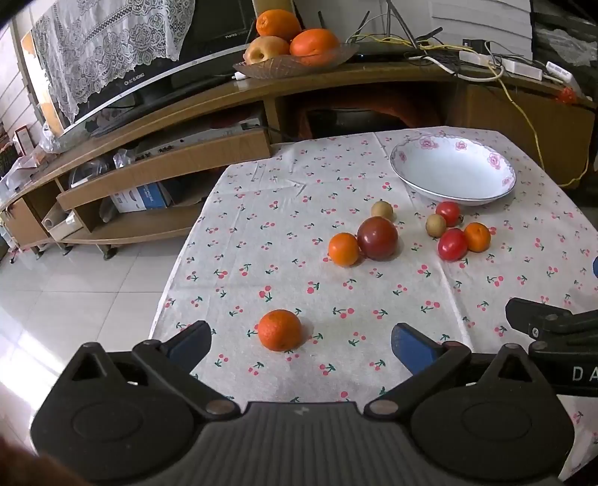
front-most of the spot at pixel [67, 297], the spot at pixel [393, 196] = The spot at pixel [393, 196].
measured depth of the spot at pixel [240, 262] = 12.3 inches.
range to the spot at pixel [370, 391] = 7.5 inches.
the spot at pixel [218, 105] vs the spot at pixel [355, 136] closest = The spot at pixel [218, 105].
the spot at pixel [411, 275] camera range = 10.2 inches.
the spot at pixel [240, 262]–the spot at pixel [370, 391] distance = 7.8 inches.
